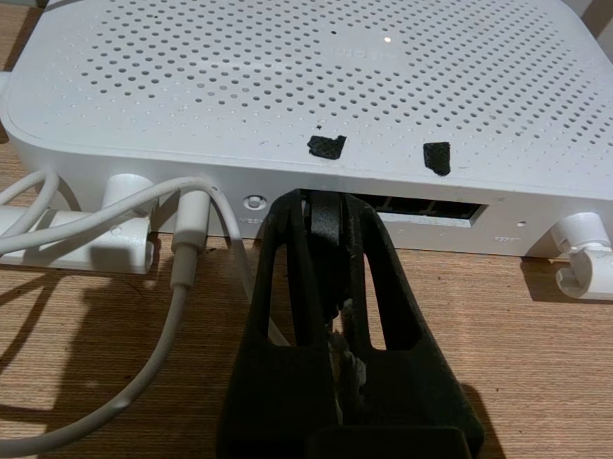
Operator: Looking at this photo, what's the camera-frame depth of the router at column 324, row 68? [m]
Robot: 0.143 metres.
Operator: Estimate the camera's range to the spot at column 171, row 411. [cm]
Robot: 11.3 centimetres, roughly.
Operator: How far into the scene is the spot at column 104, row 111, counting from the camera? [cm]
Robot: Estimated at 11.9 centimetres.
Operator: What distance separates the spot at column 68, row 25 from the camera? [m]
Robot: It's about 0.134 metres away.
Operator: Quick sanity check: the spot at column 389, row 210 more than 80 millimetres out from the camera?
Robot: Yes.
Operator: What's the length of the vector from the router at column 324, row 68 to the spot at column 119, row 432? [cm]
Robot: I get 11.7 centimetres.
